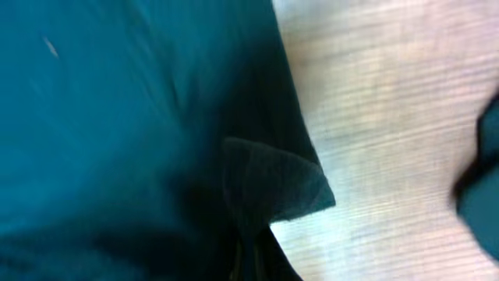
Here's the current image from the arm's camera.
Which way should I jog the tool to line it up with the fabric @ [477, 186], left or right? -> right
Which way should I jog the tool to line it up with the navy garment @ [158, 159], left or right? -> left
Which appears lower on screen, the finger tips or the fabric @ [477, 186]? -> the finger tips
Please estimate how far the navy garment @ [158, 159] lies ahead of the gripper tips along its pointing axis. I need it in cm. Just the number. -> 8.1
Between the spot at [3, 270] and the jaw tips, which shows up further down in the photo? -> the spot at [3, 270]
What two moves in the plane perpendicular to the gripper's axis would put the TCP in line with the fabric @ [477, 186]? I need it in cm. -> right by 15.8; down by 3.0
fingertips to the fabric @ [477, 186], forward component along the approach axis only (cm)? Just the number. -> 7.2
